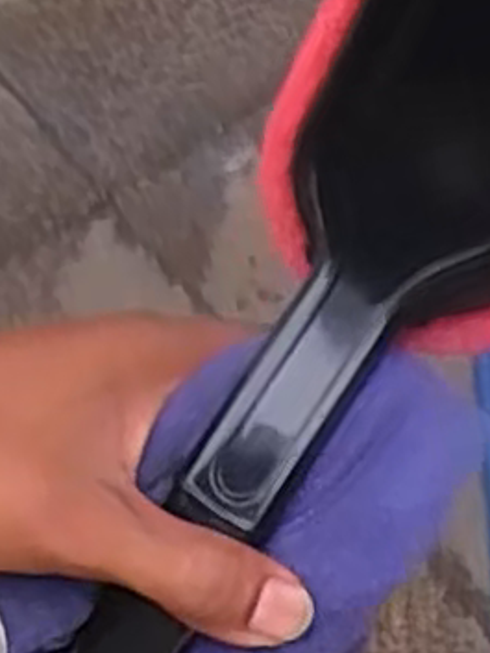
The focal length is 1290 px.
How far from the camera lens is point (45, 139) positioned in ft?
2.830

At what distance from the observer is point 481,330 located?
0.338 m

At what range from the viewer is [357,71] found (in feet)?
1.040

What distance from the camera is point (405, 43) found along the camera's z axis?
31.0 cm

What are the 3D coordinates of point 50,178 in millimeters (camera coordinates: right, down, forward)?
(-129, -98, 854)

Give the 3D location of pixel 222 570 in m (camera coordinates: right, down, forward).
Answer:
(-0.005, 0.058, 0.307)

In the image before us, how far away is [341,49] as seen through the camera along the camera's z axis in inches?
12.45

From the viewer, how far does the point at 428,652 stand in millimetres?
728

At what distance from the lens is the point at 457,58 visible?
0.307 m

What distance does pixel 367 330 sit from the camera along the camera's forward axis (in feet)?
1.081

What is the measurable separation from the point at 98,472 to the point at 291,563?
54 mm

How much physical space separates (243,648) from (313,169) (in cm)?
12.2

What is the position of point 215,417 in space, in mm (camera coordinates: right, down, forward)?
(-8, 23, 327)

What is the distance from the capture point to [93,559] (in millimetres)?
300

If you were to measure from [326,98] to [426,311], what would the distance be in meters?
0.060
